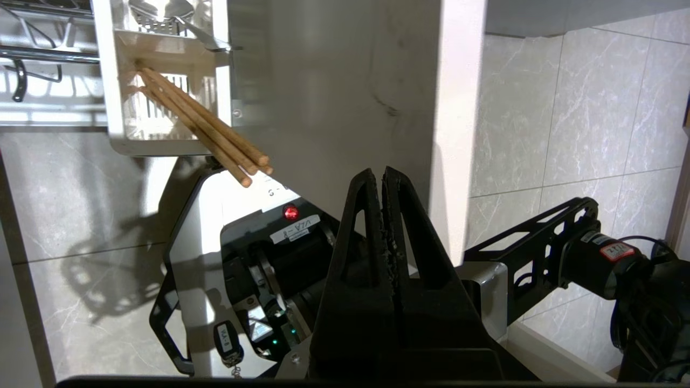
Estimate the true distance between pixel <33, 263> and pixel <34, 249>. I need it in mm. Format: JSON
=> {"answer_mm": 33}
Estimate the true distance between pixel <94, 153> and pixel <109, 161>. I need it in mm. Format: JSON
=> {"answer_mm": 31}
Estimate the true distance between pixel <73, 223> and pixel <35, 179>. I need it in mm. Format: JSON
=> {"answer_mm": 115}
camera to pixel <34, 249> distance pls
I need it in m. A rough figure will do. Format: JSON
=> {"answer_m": 0.72}
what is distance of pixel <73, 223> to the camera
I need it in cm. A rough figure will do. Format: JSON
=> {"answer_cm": 75}
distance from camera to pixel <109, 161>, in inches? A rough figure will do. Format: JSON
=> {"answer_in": 29}
